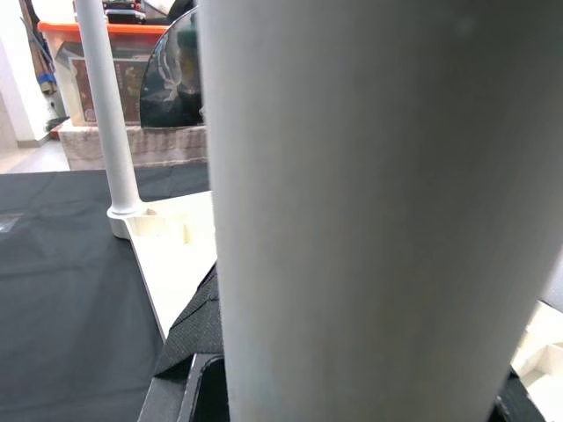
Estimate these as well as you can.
In the actual world, the point at (77,113) is how far from the point at (157,392) in centimeters? -> 113.3 cm
Check whether the distance from the camera to the point at (77,113) exceeds 210 cm. Reply YES or NO. -> NO
how far behind the point at (157,392), depth-wise, is the point at (177,149) in centimeters? -> 101.4 cm
